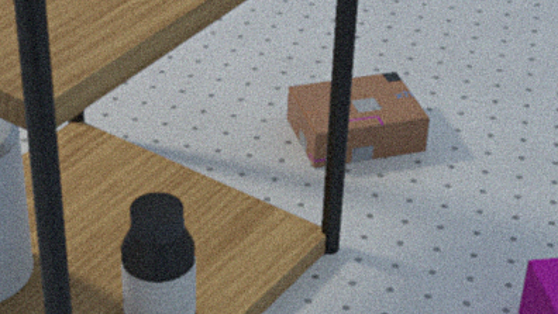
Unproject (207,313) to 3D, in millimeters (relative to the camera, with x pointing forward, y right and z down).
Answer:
(741, -43, 93)

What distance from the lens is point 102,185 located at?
0.840 metres

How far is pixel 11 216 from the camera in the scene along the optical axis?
0.712 metres

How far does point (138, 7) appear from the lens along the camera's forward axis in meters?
0.577

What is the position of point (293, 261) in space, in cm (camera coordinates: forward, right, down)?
(78.3, 0.9, 6.5)

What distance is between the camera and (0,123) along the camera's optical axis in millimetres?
703

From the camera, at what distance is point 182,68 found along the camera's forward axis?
3.269ft

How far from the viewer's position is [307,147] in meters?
0.896

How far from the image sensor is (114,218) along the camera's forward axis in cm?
81.1

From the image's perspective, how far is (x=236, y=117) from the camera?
94.0 centimetres

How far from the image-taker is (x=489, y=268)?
2.653 feet
